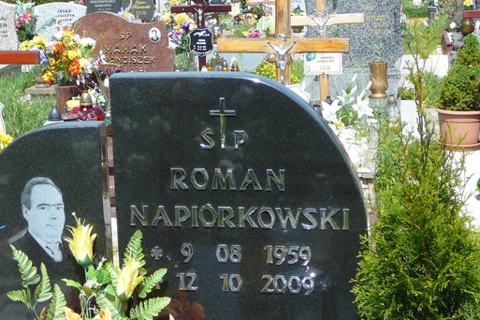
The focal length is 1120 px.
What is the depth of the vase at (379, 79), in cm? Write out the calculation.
Endpoints: (378, 61), (379, 98)
Real span ≈ 27.0 cm
Apparent span = √((379 − 378)² + (98 − 61)²) = 37 px
Distance from the camera = focal length × real span ÷ apparent span = 1120 × 27.0 ÷ 37 = 817.3 cm
